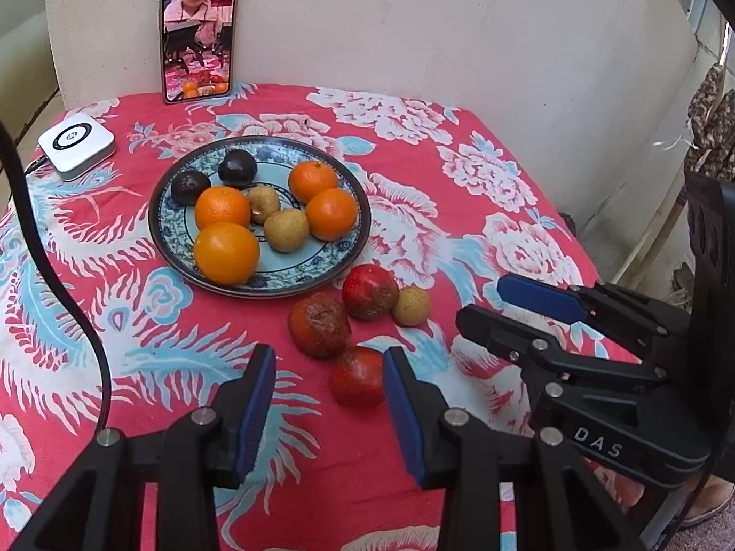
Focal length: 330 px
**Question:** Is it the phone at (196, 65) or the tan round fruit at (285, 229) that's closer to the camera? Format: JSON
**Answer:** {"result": "tan round fruit"}

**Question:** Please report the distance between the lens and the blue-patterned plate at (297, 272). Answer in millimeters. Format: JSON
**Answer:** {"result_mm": 194}

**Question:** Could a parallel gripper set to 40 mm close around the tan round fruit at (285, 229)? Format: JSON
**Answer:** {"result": true}

